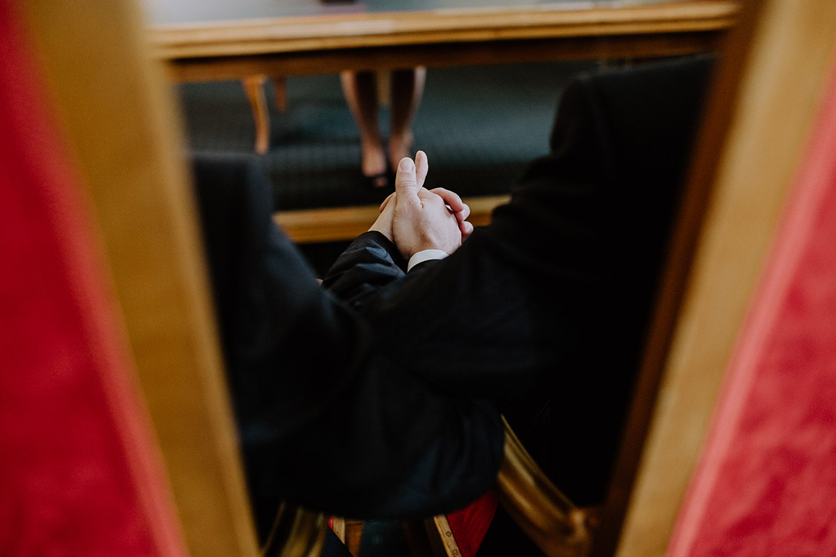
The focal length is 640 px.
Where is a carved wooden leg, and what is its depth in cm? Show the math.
Location: (258, 110)
Endpoints: (253, 75), (264, 153)
Apparent span = sqrt((264 - 253)**2 + (153 - 75)**2) = 79 px
True span ~ 28.0 cm
Distance from the camera = focal length * true span / apparent span = 640 * 28.0 / 79 = 226.8 cm
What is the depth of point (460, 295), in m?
0.552
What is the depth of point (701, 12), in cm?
105.9
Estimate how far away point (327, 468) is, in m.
0.529
